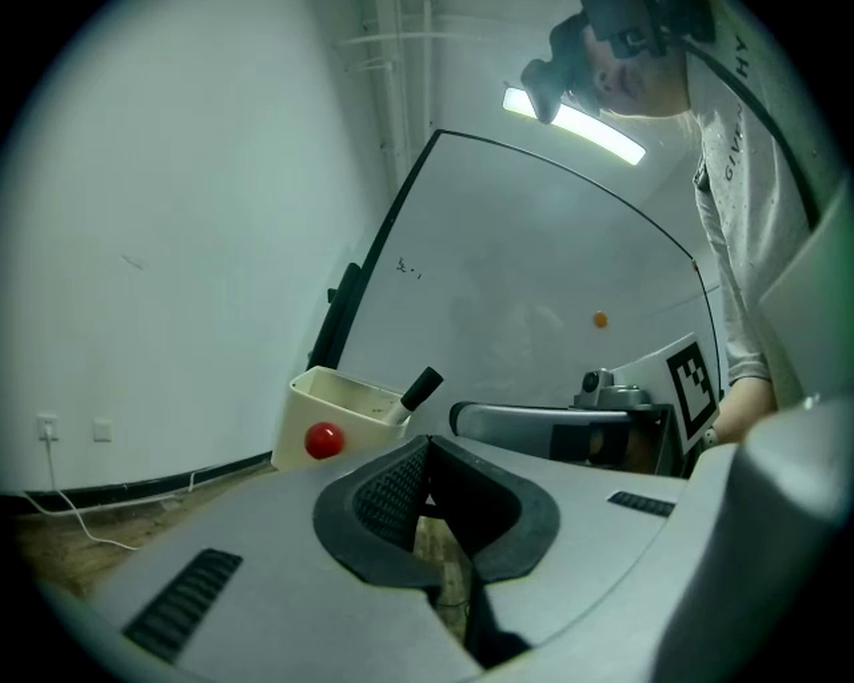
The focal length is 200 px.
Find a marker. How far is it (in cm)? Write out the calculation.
Position in the image: (420, 386)
Edges: (390, 424), (437, 372)
Apparent size = sqrt((437 - 390)**2 + (424 - 372)**2) = 70 px
Physical size ~ 6.3 cm
Distance = focal length * physical size / apparent size = 200 * 6.3 / 70 = 18.0 cm
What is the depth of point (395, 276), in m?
0.316
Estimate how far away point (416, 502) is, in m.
0.088
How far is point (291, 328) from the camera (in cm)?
153.4
